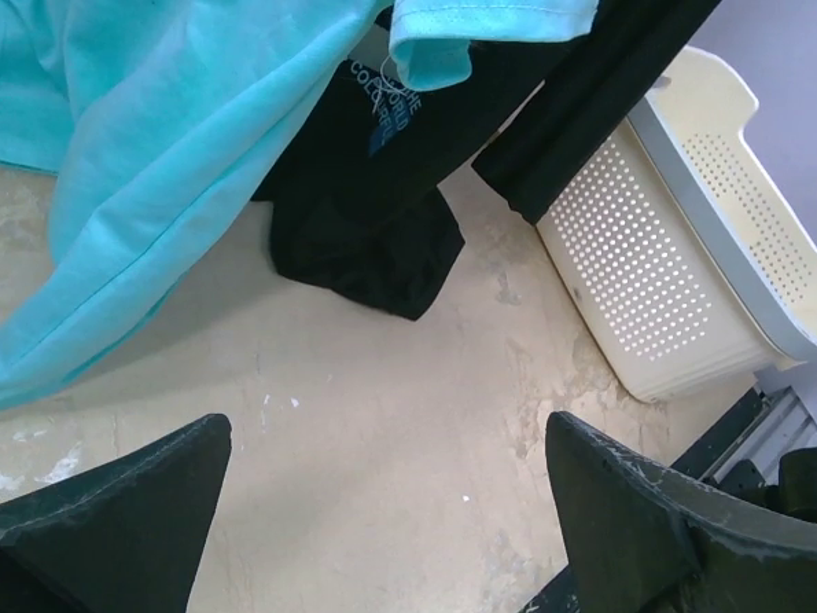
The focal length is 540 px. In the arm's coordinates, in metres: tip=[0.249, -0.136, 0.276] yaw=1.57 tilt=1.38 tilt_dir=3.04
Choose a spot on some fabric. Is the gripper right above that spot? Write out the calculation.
Fabric: pixel (611, 65)
Where the gripper would land: (224, 553)
Gap right in the picture: about 0.161 m
Gap up in the picture: about 0.281 m
Picture right, in the arm's axes = (cos(yaw), sin(yaw)) = (cos(1.57), sin(1.57)) = (0.001, 1.000)
Picture up, in the arm's axes = (-sin(yaw), cos(yaw)) = (-1.000, 0.001)
Move = gap right * picture right + gap up * picture up = 0.161 * (0.001, 1.000) + 0.281 * (-1.000, 0.001) = (-0.281, 0.161) m
Goal = tip + move = (0.249, -0.136) + (-0.281, 0.161) = (-0.032, 0.025) m
Length of the move = sqrt((-0.281)^2 + 0.161^2) = 0.324 m
Lined up (within 0.02 m)? 0.324 >= 0.02, so no
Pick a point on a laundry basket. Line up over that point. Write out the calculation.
Laundry basket: pixel (691, 268)
Where the gripper would land: (224, 553)
Gap right in the picture: about 0.353 m
Gap up in the picture: about 0.246 m
Picture right, in the arm's axes = (cos(yaw), sin(yaw)) = (cos(1.57), sin(1.57)) = (0.001, 1.000)
Picture up, in the arm's axes = (-sin(yaw), cos(yaw)) = (-1.000, 0.001)
Move = gap right * picture right + gap up * picture up = 0.353 * (0.001, 1.000) + 0.246 * (-1.000, 0.001) = (-0.246, 0.353) m
Goal = tip + move = (0.249, -0.136) + (-0.246, 0.353) = (0.003, 0.217) m
Length of the move = sqrt((-0.246)^2 + 0.353^2) = 0.430 m
Lined up already (within 0.02 m)? 0.430 >= 0.02, so no
